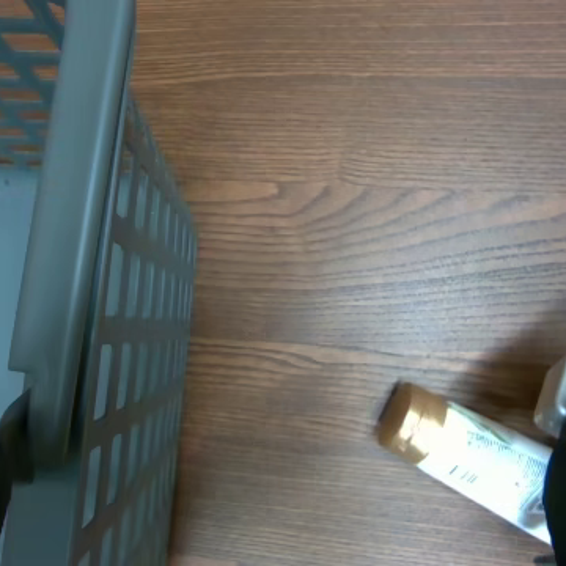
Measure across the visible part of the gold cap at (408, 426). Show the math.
Actual span ≈ 4.5 cm
Opposite edges: (396, 454), (424, 390)
Span in the image = √((424 − 396)² + (454 − 390)²) = 70 px
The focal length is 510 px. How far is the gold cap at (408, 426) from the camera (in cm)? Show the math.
Depth = focal length × actual span / span in the image = 510 × 4.5 / 70 = 32.8 cm
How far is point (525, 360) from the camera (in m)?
0.362
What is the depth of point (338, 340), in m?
0.376
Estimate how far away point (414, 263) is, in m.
0.376
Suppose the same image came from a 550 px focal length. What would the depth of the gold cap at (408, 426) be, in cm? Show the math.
Depth = focal length × actual span / span in the image = 550 × 4.5 / 70 = 35.4 cm
